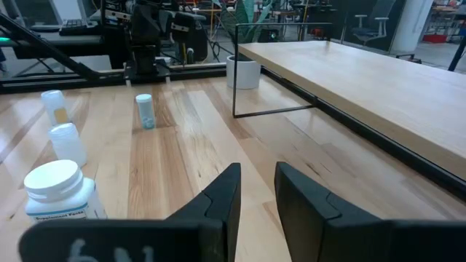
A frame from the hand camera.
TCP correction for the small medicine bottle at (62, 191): left 156 millimeters; down 58 millimeters
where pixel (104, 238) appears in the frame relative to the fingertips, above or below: below
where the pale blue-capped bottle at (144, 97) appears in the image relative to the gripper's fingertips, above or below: above
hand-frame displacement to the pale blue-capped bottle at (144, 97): left 173 millimeters; down 31 millimeters; forward 312 millimeters
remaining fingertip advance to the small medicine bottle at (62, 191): 69 millimeters
